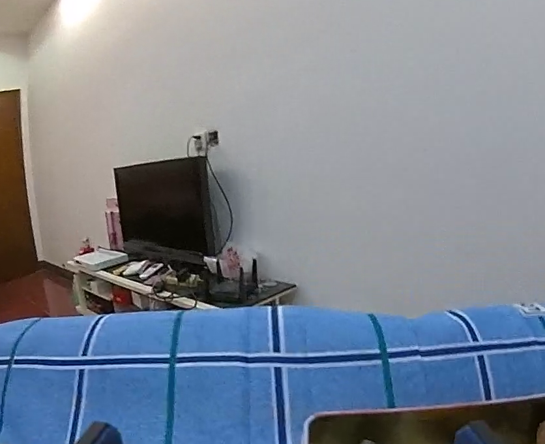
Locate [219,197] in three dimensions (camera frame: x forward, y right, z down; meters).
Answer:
(1.824, -0.242, -0.116)

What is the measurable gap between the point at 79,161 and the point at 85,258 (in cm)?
102.7

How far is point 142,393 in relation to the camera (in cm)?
26.0

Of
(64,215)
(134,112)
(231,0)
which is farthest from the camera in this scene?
(64,215)

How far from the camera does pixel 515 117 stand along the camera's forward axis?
0.981 metres

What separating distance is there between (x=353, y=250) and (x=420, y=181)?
360mm

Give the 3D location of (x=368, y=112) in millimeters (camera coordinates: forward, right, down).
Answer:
(1301, 318, -382)

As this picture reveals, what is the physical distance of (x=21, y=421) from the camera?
242 mm

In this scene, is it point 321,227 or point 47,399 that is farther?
point 321,227

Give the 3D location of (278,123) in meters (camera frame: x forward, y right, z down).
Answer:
(1.557, 0.020, -0.393)

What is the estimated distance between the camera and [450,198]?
115.2cm

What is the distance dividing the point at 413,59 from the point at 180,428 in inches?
49.39

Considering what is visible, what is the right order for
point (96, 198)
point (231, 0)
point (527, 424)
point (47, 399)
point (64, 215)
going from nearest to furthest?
point (527, 424)
point (47, 399)
point (231, 0)
point (96, 198)
point (64, 215)

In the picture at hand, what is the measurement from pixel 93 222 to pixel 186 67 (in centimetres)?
151.6

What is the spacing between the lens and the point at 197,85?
184.3 centimetres

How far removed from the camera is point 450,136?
1126 mm

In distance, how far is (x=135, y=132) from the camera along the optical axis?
7.408 feet

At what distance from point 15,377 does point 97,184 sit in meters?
2.660

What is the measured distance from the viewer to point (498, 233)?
1059 millimetres

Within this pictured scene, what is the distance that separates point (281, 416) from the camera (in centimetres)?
24.6

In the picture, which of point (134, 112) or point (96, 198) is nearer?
point (134, 112)

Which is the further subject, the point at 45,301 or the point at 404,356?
the point at 45,301

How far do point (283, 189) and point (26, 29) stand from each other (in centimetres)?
401.7
